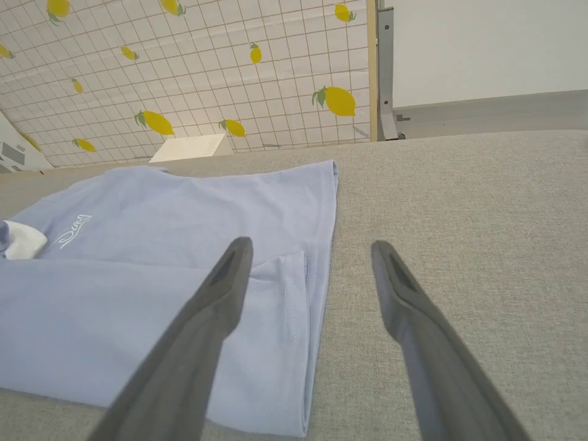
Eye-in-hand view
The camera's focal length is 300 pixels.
Query: Which lies at a shorter distance from the camera: pixel column 540, row 356 or the garment seen at column 152, row 232?
Result: pixel column 540, row 356
Query: Can you tell how far pixel column 92, row 136 is from the camera?
Result: approximately 1.087 m
Query: Not the pixel distance, the real one: how far is the garment seen at column 152, row 232 from pixel column 190, row 168?
Result: approximately 0.138 m
Query: For this image, is pixel column 93, row 299 less than 0.6 m away from the camera? True or false?
Result: true
